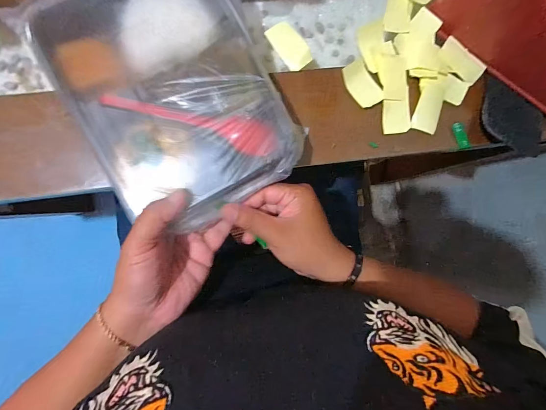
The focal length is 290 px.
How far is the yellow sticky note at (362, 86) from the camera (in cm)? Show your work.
Endpoints: (348, 64), (375, 105)
Real size ≈ 5.4 cm
Apparent size = √((375 − 348)² + (105 − 64)²) = 49 px
Depth = focal length × real size / apparent size = 290 × 5.4 / 49 = 32.0 cm
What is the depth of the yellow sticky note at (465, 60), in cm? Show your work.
Endpoints: (441, 46), (478, 78)
Real size ≈ 5.5 cm
Apparent size = √((478 − 441)² + (78 − 46)²) = 49 px
Depth = focal length × real size / apparent size = 290 × 5.5 / 49 = 32.6 cm
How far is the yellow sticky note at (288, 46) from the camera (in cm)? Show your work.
Endpoints: (274, 24), (305, 66)
Real size ≈ 5.7 cm
Apparent size = √((305 − 274)² + (66 − 24)²) = 52 px
Depth = focal length × real size / apparent size = 290 × 5.7 / 52 = 31.8 cm
